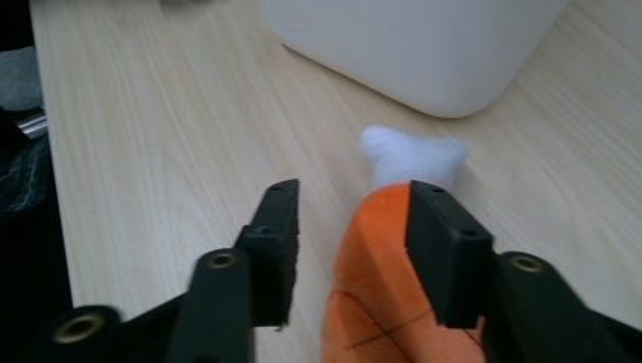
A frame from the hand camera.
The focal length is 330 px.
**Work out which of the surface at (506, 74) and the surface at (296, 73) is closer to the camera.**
Pretty sure it's the surface at (506, 74).

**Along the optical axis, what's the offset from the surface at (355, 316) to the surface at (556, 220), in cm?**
Around 5.1 cm deeper.

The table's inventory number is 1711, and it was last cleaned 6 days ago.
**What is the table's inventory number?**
It's 1711.

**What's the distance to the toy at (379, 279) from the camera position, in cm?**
Looks like 11.8 cm.

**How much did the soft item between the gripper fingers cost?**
The photo can't tell me its price.

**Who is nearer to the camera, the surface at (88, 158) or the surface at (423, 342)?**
The surface at (423, 342) is nearer the lens.

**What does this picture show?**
Black gripper fingers are over a soft orange object with a white end, lying on a light wood-grain surface near a white, rounded object.

